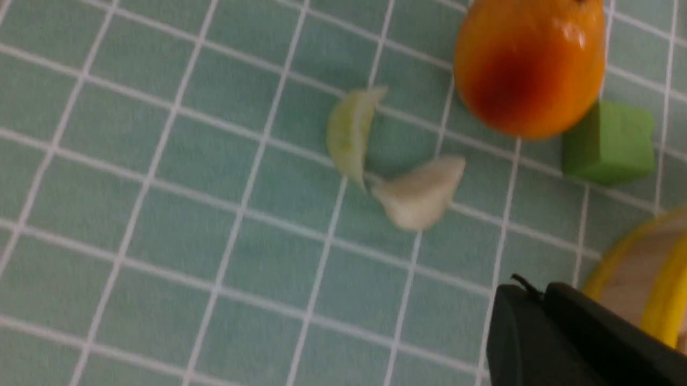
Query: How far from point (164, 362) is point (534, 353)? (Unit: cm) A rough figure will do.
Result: ~20 centimeters
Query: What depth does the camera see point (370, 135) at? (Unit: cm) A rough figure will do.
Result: ~28 centimeters
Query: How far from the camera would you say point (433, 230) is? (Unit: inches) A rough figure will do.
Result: ~11 inches
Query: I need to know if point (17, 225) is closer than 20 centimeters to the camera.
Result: No
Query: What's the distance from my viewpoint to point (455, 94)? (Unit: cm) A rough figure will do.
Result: ~30 centimeters
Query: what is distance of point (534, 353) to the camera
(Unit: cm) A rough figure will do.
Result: ~8 centimeters
